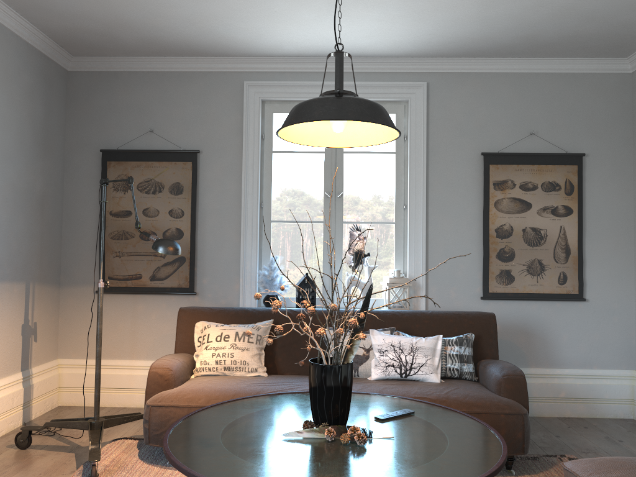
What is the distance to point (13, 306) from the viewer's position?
372 centimetres

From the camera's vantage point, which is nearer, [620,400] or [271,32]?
[271,32]

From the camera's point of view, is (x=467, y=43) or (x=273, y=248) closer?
(x=467, y=43)

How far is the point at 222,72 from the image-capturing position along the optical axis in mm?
4395

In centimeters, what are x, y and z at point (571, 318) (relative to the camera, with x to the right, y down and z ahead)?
(194, 64, 423)

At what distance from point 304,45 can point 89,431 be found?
2926 mm

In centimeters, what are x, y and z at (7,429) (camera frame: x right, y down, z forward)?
(-203, 127, 360)

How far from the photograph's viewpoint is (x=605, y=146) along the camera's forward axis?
4.28 meters

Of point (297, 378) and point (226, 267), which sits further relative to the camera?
point (226, 267)

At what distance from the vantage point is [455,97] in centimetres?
433

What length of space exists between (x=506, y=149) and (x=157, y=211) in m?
2.77

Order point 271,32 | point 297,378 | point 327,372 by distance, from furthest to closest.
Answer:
point 271,32, point 297,378, point 327,372

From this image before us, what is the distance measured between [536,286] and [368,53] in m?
2.20

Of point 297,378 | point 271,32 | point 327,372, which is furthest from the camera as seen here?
point 271,32

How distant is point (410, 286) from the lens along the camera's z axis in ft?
14.0

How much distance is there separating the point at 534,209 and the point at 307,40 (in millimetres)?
2135

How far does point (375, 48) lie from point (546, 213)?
5.94 feet

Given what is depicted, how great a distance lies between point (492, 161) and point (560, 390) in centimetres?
181

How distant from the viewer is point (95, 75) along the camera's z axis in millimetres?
4424

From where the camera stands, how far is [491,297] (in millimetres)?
4211

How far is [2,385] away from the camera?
357 centimetres

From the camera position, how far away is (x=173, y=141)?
438cm

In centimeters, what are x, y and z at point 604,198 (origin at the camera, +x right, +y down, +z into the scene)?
(221, -28, 426)
